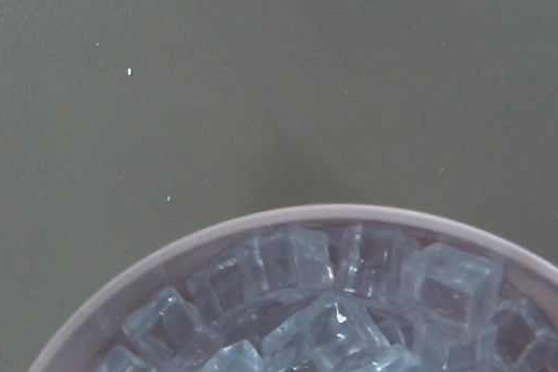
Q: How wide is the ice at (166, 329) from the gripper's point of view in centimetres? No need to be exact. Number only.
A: 3
